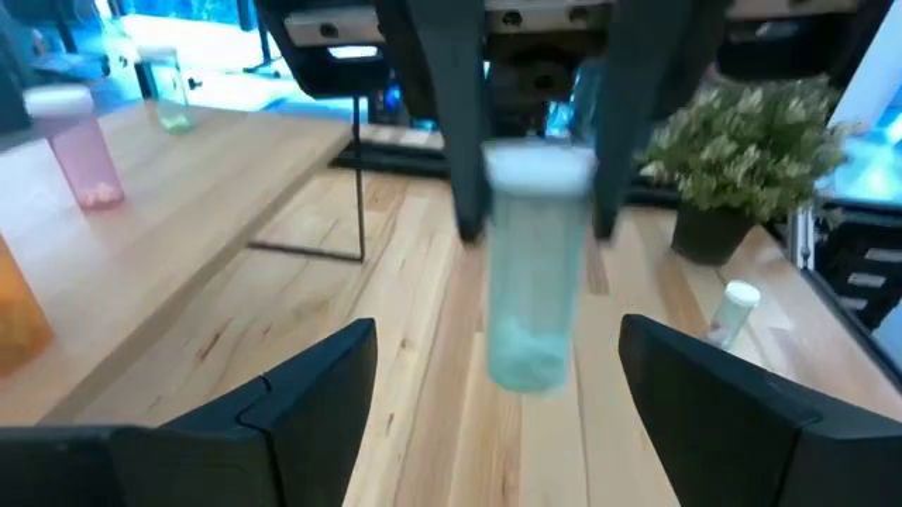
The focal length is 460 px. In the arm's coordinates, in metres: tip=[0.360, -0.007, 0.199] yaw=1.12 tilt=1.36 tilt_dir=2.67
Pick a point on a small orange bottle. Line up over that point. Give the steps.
Small orange bottle: at (26, 333)
Where the gripper would land: below the picture
Error right in the picture ≈ -0.164 m
Error up in the picture ≈ 0.044 m
Picture right, in the arm's axes = (cos(yaw), sin(yaw)) = (cos(1.12), sin(1.12)) = (0.436, 0.900)
Picture up, in the arm's axes = (-sin(yaw), cos(yaw)) = (-0.900, 0.436)
Move = error right * picture right + error up * picture up = -0.164 * (0.436, 0.900) + 0.044 * (-0.900, 0.436) = (-0.111, -0.128) m
New position = tip + move = (0.360, -0.007) + (-0.111, -0.128) = (0.249, -0.135) m
Length of the move = sqrt((-0.111)^2 + (-0.128)^2) = 0.169 m
Lined up to begin with (within 0.02 m)? 0.169 >= 0.02, so no
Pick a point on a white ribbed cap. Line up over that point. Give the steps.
White ribbed cap: at (740, 293)
Where the gripper would land: below the picture
Error right in the picture ≈ 0.246 m
Error up in the picture ≈ 0.229 m
Picture right, in the arm's axes = (cos(yaw), sin(yaw)) = (cos(1.12), sin(1.12)) = (0.436, 0.900)
Picture up, in the arm's axes = (-sin(yaw), cos(yaw)) = (-0.900, 0.436)
Move = error right * picture right + error up * picture up = 0.246 * (0.436, 0.900) + 0.229 * (-0.900, 0.436) = (-0.099, 0.321) m
New position = tip + move = (0.360, -0.007) + (-0.099, 0.321) = (0.261, 0.314) m
Length of the move = sqrt((-0.099)^2 + 0.321^2) = 0.336 m
Lined up to begin with (within 0.02 m)? 0.336 >= 0.02, so no
